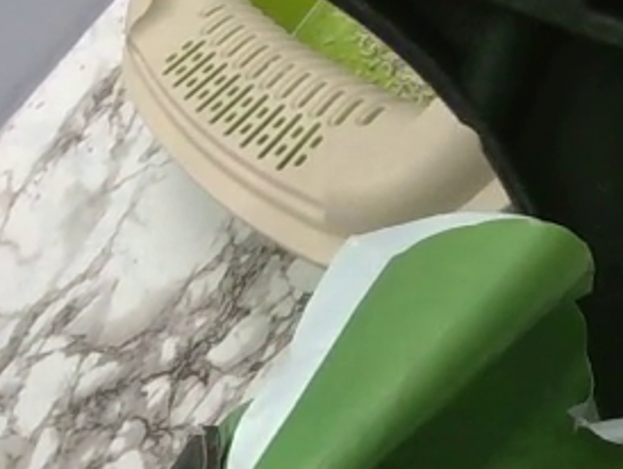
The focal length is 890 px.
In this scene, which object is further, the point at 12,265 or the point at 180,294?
the point at 12,265

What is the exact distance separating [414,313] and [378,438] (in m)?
0.017

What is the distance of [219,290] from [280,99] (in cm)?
13.4

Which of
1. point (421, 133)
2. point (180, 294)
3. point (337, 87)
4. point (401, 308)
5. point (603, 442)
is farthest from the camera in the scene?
point (180, 294)

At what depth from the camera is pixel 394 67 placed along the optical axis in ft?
1.580

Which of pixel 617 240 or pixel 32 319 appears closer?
pixel 617 240

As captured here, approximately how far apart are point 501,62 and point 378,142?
194 millimetres

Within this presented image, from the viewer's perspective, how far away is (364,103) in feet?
1.187

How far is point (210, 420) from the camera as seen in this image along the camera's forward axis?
0.441 metres

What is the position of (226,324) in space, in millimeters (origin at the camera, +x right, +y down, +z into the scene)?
(-45, 48, 468)

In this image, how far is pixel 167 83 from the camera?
0.429 m

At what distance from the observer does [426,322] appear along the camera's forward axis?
104 millimetres

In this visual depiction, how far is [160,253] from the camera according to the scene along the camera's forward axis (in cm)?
52.3

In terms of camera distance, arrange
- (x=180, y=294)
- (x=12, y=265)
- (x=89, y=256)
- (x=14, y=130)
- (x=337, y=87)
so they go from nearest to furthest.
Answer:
(x=337, y=87)
(x=180, y=294)
(x=89, y=256)
(x=12, y=265)
(x=14, y=130)

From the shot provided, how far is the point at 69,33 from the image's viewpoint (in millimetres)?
700

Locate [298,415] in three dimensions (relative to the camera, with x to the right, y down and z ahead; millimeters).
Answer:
(-1, 21, 104)

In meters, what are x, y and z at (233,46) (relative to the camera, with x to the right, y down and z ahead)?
(-0.037, -0.085, 0.423)

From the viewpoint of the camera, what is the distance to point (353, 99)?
0.368 meters

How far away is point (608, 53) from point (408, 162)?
0.573 ft

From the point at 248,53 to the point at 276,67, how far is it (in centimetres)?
2.2

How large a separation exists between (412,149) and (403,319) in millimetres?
217

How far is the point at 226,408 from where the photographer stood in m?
0.439

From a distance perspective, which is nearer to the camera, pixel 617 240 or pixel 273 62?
pixel 617 240
